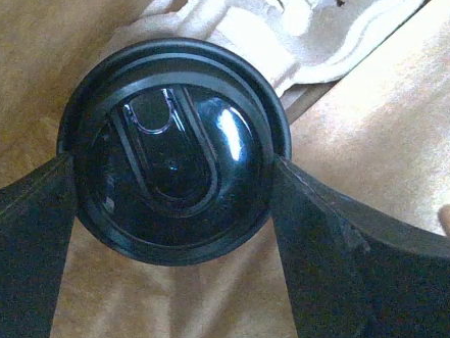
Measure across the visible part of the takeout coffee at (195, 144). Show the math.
Actual span ~ 7.5 cm
Edges: (75, 182), (285, 117)
Apparent span = sqrt((285 - 75)**2 + (182 - 117)**2) = 220 px
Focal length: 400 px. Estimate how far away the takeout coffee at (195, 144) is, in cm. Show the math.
Depth = focal length * actual span / apparent span = 400 * 7.5 / 220 = 13.6 cm
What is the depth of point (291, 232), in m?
0.12
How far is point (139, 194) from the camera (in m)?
0.10
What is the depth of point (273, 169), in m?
0.13
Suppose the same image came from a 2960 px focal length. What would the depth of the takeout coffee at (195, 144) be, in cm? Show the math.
Depth = focal length * actual span / apparent span = 2960 * 7.5 / 220 = 100.9 cm
